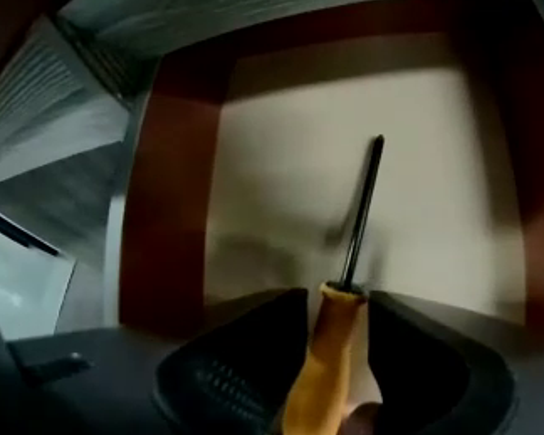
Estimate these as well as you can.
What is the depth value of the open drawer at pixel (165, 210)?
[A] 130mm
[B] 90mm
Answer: A
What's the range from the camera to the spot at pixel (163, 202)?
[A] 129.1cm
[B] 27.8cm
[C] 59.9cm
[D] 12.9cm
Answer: D
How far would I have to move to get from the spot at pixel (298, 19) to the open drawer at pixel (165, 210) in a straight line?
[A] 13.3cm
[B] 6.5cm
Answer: A
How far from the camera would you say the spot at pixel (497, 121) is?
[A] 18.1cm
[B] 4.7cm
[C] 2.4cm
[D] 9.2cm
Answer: D
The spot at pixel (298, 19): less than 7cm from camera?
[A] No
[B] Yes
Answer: A
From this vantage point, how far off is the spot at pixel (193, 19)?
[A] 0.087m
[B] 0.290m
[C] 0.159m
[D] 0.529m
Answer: A
